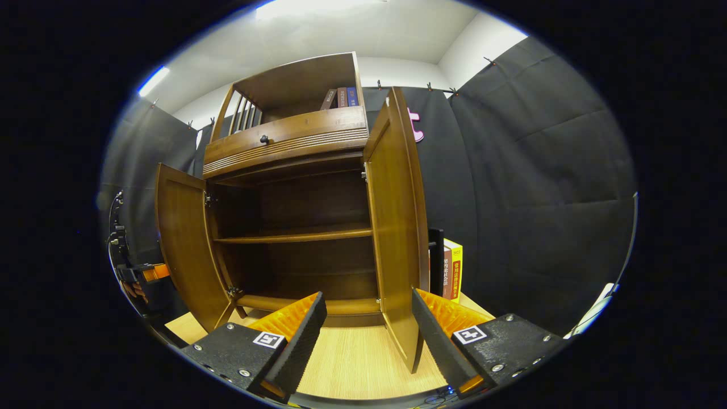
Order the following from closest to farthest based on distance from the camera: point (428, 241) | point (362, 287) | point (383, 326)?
1. point (428, 241)
2. point (383, 326)
3. point (362, 287)

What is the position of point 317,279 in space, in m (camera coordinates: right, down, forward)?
(-0.191, 0.324, 0.672)

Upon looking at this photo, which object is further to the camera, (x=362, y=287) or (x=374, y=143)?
(x=362, y=287)

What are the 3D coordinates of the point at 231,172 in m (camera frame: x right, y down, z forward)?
(-0.369, -0.115, 0.394)

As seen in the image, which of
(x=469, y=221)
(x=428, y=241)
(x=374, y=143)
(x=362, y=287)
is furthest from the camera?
(x=469, y=221)

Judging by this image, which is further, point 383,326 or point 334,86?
point 334,86

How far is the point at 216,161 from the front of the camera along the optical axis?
377mm

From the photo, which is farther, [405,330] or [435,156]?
[435,156]

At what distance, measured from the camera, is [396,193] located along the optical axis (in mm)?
202

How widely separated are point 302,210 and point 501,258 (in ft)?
3.595

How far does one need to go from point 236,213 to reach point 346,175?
477mm

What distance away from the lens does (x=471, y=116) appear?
910 millimetres

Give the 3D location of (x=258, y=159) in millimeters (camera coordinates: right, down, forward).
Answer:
(-264, -138, 378)

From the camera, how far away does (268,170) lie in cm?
42.8

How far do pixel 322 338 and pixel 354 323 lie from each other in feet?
0.376

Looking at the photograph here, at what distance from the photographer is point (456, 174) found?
3.093 ft

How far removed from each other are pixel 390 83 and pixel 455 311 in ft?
4.673

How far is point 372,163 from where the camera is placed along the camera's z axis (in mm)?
330

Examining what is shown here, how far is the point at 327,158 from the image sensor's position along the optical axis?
0.402 meters

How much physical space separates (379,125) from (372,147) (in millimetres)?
72

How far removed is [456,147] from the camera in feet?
3.137

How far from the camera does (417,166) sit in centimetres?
15.1

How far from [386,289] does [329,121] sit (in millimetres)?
441
